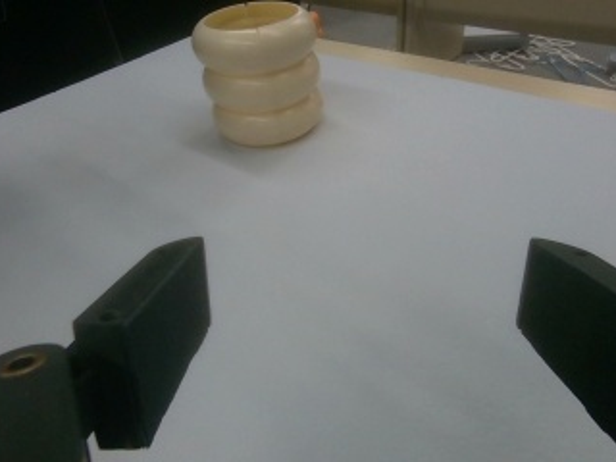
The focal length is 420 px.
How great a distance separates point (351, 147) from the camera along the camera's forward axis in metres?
0.36

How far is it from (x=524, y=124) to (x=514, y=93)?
0.07 metres

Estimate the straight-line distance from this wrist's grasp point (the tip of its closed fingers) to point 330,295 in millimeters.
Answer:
138

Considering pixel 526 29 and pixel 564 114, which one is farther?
pixel 526 29

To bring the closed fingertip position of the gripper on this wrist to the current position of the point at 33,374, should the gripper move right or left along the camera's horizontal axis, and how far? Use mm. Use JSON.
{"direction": "left", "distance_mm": 52}

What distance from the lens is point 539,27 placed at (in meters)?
1.41

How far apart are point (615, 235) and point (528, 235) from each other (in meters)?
0.05

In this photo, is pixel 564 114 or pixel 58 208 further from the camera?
pixel 564 114

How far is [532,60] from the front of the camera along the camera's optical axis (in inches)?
79.34

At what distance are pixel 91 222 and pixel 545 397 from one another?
0.31 meters

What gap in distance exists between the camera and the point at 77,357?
0.219ft

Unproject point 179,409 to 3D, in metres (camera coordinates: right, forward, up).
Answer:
(-0.062, 0.204, -0.086)

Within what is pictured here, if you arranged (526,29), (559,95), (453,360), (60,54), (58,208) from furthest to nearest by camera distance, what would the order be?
(526,29) → (60,54) → (559,95) → (58,208) → (453,360)

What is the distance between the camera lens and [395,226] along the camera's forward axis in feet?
0.94

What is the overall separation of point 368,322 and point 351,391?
41 millimetres

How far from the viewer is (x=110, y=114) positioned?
0.46m

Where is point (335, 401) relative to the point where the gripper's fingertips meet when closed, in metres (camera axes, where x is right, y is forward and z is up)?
(0.000, 0.087, -0.075)

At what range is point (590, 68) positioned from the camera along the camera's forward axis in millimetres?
1898

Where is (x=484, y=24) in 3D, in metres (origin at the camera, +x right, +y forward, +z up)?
(0.661, 1.534, 0.776)

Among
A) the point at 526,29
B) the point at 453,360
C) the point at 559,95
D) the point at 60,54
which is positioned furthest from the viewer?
the point at 526,29

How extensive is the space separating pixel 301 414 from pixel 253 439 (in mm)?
24

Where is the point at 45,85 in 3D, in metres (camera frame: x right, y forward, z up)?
(-0.340, 0.552, 0.189)

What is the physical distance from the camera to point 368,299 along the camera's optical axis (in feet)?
0.79

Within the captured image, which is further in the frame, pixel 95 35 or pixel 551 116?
pixel 95 35

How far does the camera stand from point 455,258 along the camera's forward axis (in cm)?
25.7

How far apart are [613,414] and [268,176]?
296 mm

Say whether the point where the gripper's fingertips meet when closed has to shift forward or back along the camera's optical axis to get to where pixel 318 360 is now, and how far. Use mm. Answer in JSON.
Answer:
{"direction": "forward", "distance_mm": 104}
